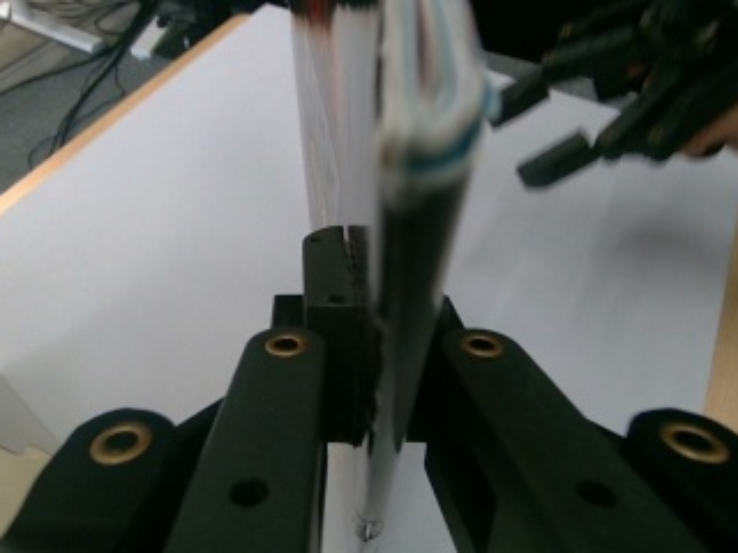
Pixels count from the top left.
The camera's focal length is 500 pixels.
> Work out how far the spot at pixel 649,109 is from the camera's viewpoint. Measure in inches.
10.7 in.
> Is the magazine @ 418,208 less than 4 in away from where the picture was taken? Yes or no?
Yes.
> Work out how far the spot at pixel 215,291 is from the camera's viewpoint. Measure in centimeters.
34.6 cm.
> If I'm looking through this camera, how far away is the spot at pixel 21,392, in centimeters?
29.6 cm.
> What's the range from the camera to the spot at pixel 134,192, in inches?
15.7 in.
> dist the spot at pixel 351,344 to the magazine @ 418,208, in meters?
0.040 m.
